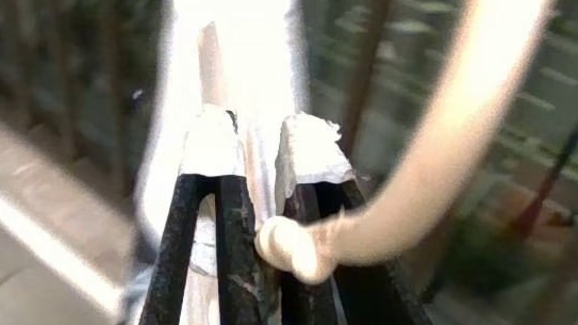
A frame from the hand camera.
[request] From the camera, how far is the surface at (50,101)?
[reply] 1.236 m.
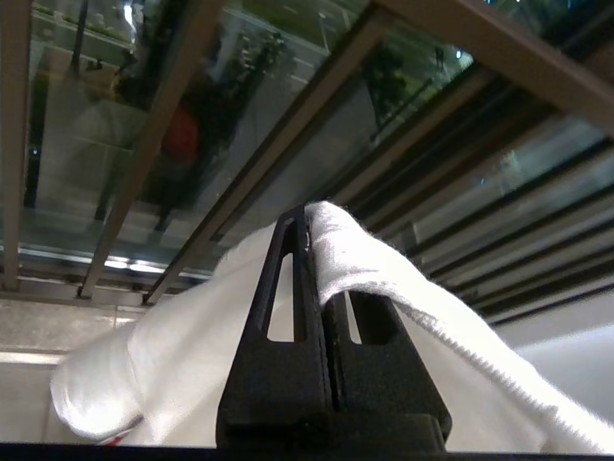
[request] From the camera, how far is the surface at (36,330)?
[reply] 0.774 m.
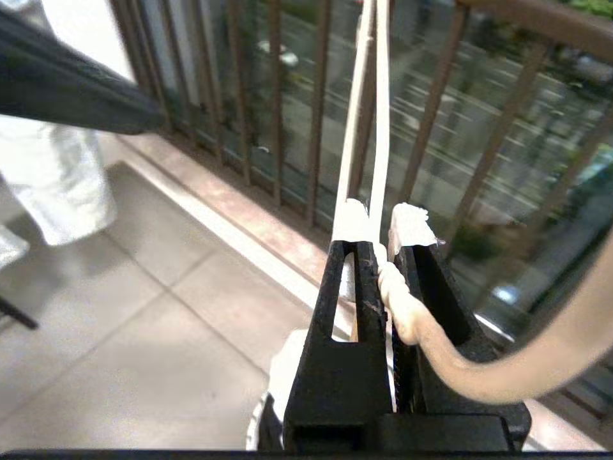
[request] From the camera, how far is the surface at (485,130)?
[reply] 0.684 m.
